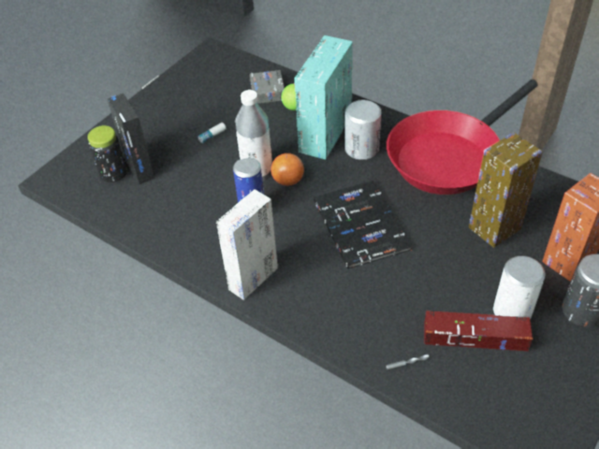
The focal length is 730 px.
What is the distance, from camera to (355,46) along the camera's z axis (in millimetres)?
3388

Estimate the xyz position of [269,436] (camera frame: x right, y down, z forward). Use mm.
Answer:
(-88, 613, 2126)

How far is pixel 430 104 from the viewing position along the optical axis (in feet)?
10.137

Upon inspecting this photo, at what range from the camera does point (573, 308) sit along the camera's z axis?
126.6 cm

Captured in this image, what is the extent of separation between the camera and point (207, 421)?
2.165 m

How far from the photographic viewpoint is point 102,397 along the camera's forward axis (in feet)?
7.323

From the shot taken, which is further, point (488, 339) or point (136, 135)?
point (136, 135)

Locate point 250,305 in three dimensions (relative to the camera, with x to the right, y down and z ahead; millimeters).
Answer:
(-90, 148, 1347)

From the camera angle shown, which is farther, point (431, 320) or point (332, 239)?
point (332, 239)

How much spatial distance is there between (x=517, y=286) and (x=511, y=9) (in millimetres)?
2671

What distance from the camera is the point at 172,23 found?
11.717 ft

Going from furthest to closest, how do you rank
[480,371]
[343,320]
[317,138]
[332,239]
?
[317,138]
[332,239]
[343,320]
[480,371]

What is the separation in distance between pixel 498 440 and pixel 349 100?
81.1 cm

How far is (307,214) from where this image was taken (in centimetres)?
149.1

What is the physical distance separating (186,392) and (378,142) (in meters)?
1.077

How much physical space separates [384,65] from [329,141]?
5.922 ft

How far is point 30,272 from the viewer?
2568mm
